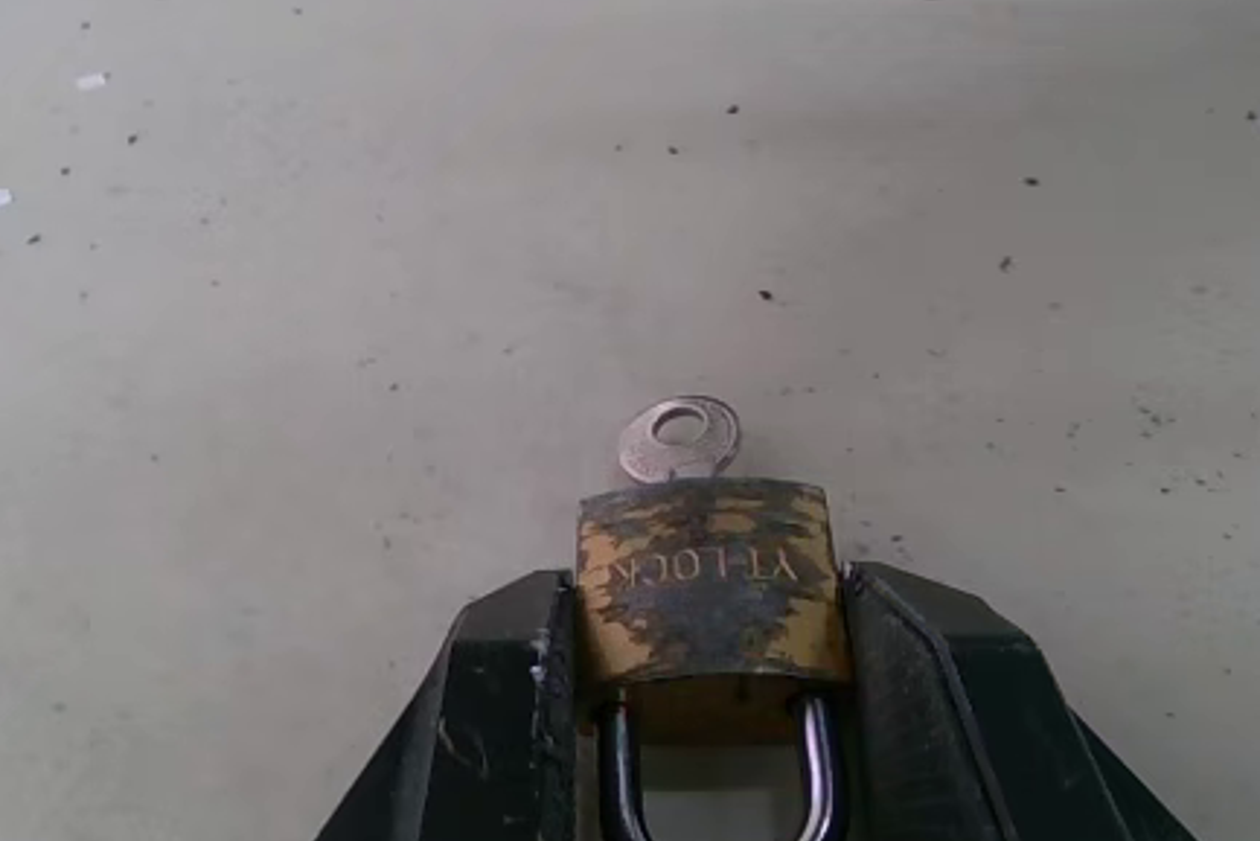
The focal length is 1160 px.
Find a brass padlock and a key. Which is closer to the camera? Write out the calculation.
Brass padlock: pixel (714, 592), depth ≈ 9.3 cm
Key: pixel (676, 443), depth ≈ 11.9 cm
Depths: 9.3 < 11.9
Answer: brass padlock
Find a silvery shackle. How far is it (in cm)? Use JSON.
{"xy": [726, 816], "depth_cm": 9.2}
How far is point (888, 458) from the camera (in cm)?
12.0
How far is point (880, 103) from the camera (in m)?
0.169
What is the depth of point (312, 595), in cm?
11.1
